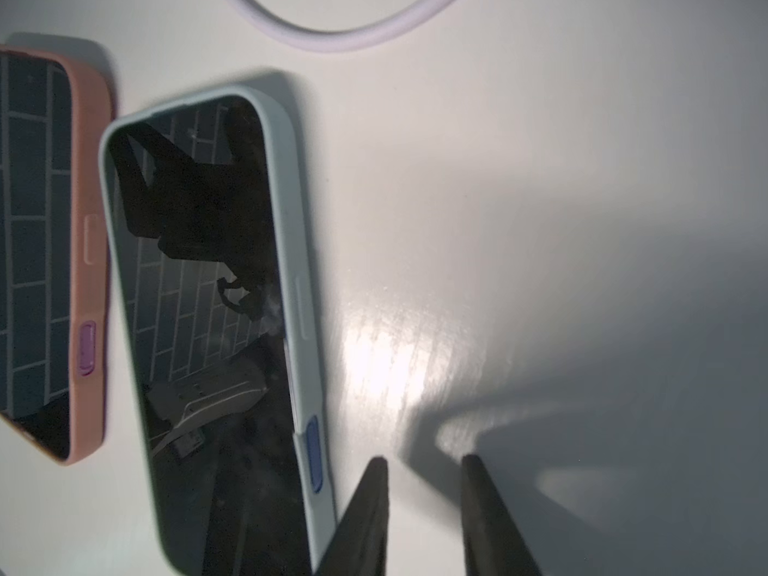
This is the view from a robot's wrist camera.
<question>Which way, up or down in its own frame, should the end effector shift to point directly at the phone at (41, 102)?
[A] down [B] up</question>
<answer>[B] up</answer>
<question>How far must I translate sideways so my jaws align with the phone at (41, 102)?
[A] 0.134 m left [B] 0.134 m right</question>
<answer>[A] 0.134 m left</answer>
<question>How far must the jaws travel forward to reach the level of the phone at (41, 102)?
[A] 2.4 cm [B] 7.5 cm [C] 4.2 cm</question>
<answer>[B] 7.5 cm</answer>
